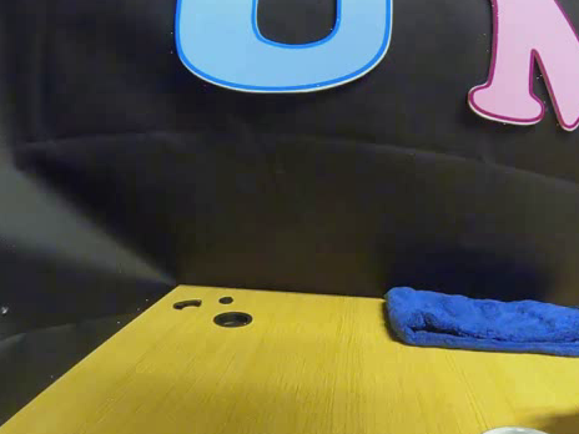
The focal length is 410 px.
Identify the one closer to the camera: the folded blue towel @ column 494, row 323 or the wooden table @ column 246, row 403.
wooden table
Is the surface at column 409, row 403 nearer the camera than the surface at column 28, row 344, or is it the reverse?
surface at column 409, row 403
Tell me how far into the scene the surface at column 8, row 177 sits, measured from the camera. I need it in inches. Digits only.
22.0
I need to know if the surface at column 120, row 136 is closer than 40 inches to the camera. (yes/no)
yes
Report the depth value at the surface at column 449, row 417. I need it in inches. Digits only.
12.3
